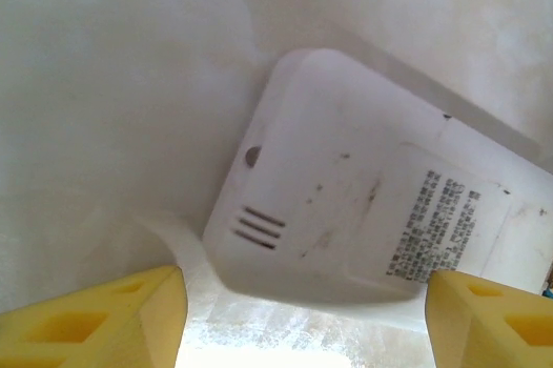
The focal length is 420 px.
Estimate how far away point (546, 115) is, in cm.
13.3
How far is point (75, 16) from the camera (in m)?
0.079
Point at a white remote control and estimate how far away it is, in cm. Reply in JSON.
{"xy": [373, 187], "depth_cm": 8.8}
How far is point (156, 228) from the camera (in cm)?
9.0
